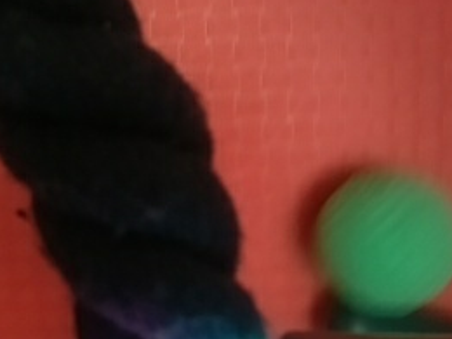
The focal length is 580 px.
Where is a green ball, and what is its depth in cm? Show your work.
Location: (388, 230)
Edges: (390, 174), (390, 315)
Apparent size = 315 - 174 = 141 px
Real size ≈ 4.7 cm
Distance from the camera = focal length · real size / apparent size = 580 · 4.7 / 141 = 19.3 cm
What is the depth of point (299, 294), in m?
0.192
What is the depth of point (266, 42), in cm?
17.8
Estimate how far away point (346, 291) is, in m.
0.190
